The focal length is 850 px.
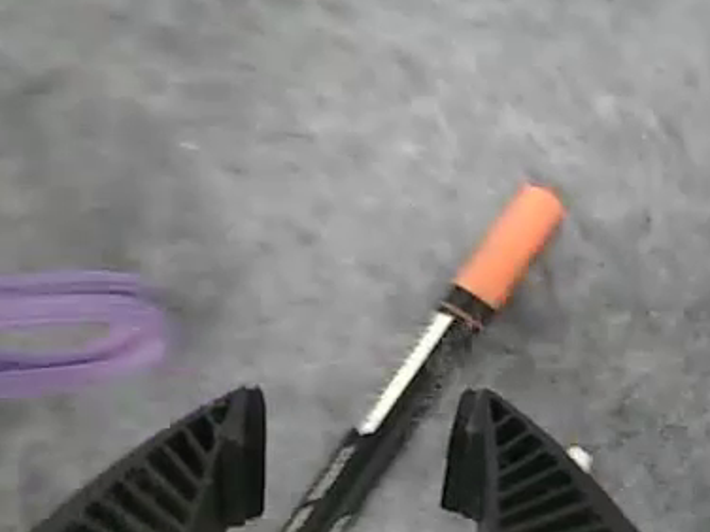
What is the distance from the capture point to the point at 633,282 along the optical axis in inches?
6.87

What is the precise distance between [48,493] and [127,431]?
23 mm

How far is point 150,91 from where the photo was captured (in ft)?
0.67

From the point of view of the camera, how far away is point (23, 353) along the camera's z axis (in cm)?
19.6

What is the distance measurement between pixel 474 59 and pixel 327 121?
36mm

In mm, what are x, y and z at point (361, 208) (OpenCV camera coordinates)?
(1, -13, 188)

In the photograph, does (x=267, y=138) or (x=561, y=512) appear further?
(x=267, y=138)

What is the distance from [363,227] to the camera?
187 mm

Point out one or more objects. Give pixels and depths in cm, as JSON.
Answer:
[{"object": "orange pen", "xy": [365, 459], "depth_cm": 16.9}]

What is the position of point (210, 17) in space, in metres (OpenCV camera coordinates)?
(-0.035, -0.060, 0.205)

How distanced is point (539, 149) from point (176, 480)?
0.11 metres

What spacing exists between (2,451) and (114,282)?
0.05 meters

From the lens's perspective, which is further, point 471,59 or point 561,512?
point 471,59

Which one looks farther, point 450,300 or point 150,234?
point 150,234

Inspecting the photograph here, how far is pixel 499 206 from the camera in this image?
0.18m

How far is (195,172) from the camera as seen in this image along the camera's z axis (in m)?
0.20

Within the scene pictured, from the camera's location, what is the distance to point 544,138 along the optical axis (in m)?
0.18

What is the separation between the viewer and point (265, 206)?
0.19m
